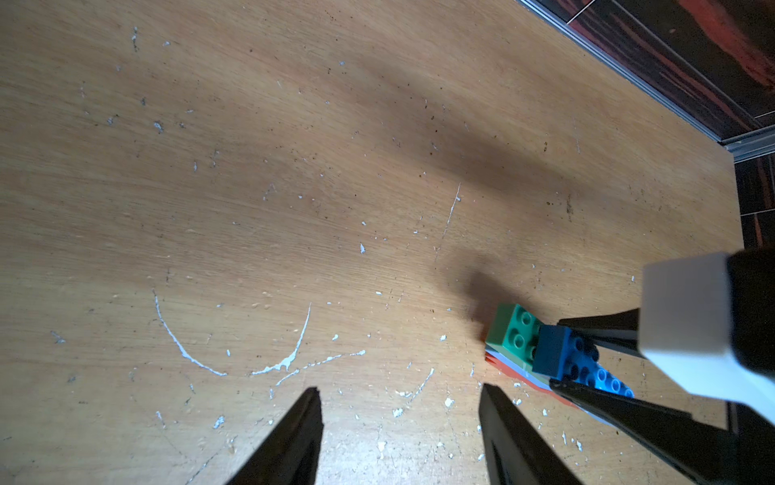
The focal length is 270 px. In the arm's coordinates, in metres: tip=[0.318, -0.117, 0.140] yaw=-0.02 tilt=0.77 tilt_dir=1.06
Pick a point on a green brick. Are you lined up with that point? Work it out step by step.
Green brick: pixel (512, 336)
Where the gripper would land if lowered vertically: (325, 344)
Error right in the picture ≈ 0.126 m
Error up in the picture ≈ 0.007 m
Picture right, in the arm's axes = (cos(yaw), sin(yaw)) = (cos(-0.02), sin(-0.02)) = (1.000, -0.020)
Picture up, in the arm's axes = (-sin(yaw), cos(yaw)) = (0.020, 1.000)
Move = error right × picture right + error up × picture up = 0.126 × (1.000, -0.020) + 0.007 × (0.020, 1.000) = (0.126, 0.004) m
New position = tip + move = (0.318, -0.117) + (0.126, 0.004) = (0.444, -0.113) m
Distance to move = √(0.126² + 0.004²) = 0.126 m
Lined up (within 0.02 m)? 0.126 ≥ 0.02, so no
